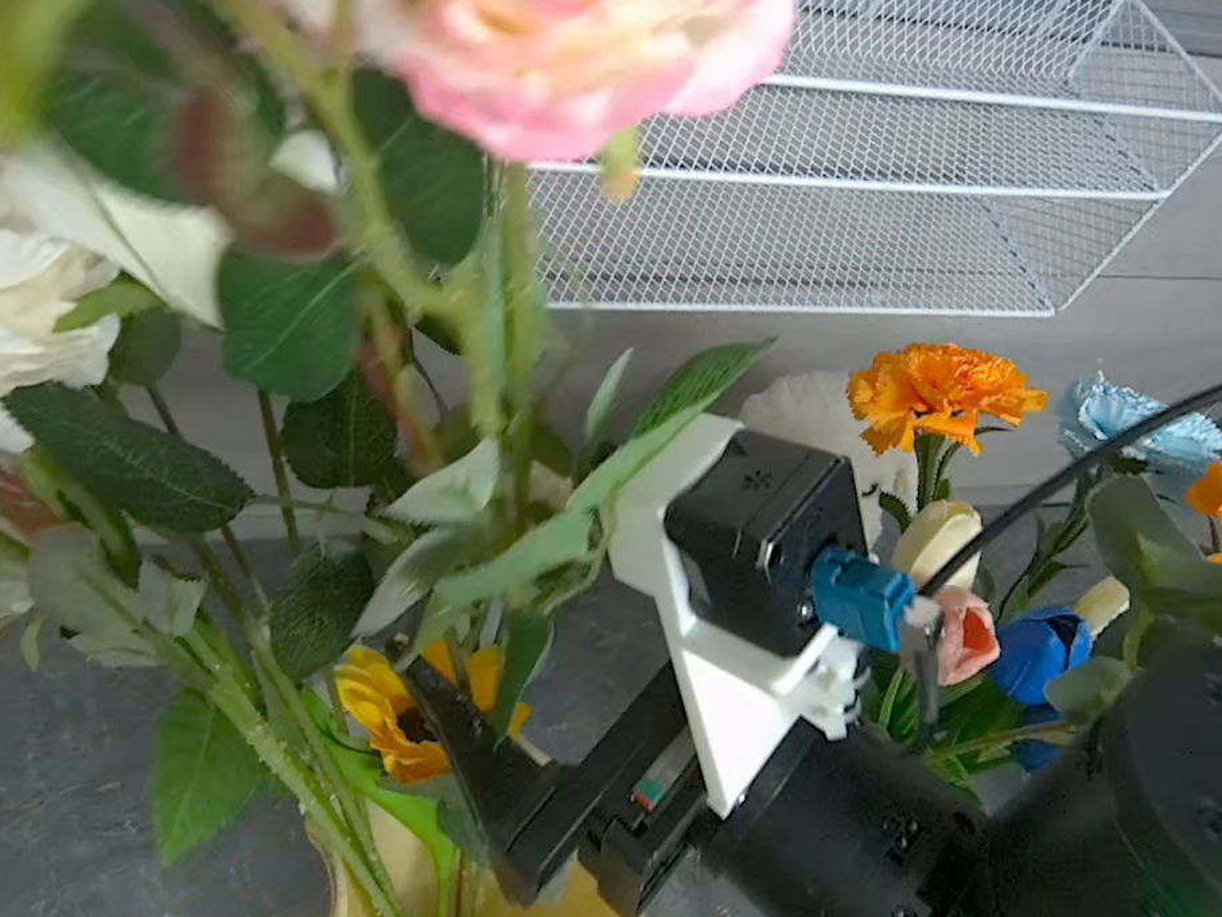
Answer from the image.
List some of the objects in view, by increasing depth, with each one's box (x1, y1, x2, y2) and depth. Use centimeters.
pink artificial flower: [935, 587, 1000, 687]; 34.3 cm
orange artificial flower: [848, 345, 1048, 454]; 37.8 cm

